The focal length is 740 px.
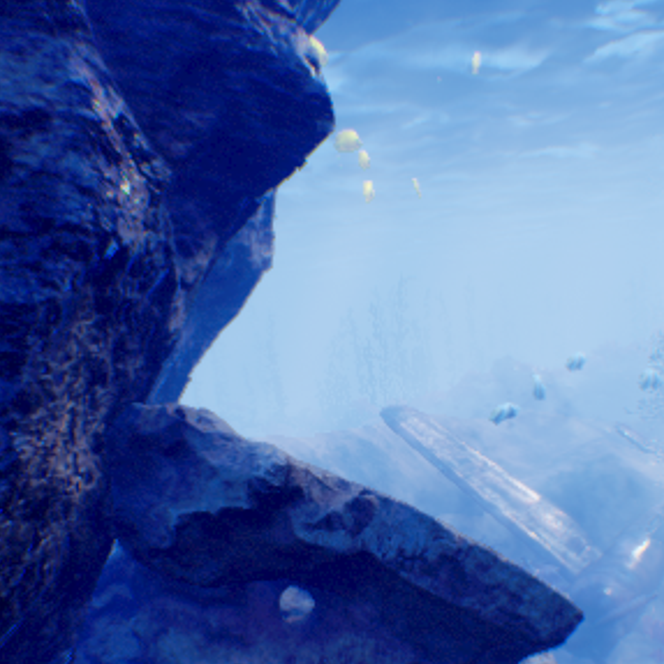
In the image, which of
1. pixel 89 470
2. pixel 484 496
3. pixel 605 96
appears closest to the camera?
pixel 89 470

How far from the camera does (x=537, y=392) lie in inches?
607

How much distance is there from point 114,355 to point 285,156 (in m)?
2.05

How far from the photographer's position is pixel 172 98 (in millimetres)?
5315

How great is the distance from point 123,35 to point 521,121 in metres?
25.0

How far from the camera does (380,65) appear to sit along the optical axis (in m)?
21.2

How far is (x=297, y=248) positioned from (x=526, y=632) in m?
59.5

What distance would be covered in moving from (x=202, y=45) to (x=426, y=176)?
32.7 m

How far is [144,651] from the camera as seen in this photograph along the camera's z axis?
5568 mm

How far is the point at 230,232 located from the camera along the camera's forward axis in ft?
19.9

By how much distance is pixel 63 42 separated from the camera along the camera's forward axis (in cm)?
456

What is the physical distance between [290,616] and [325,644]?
124 cm

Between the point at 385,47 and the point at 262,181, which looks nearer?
the point at 262,181

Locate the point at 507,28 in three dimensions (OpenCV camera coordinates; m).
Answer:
(4.34, -7.12, 19.29)

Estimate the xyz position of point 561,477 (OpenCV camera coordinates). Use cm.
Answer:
(609, 393, 1892)

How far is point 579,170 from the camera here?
38992mm

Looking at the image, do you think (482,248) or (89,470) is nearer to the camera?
(89,470)

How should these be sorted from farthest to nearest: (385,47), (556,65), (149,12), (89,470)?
1. (556,65)
2. (385,47)
3. (149,12)
4. (89,470)

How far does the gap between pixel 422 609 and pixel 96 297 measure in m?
2.92

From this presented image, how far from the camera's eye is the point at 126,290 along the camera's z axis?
465cm

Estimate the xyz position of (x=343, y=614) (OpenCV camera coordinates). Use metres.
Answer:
(0.09, 2.15, 5.32)

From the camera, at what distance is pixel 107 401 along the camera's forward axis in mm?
4853

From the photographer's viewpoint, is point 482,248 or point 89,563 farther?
point 482,248
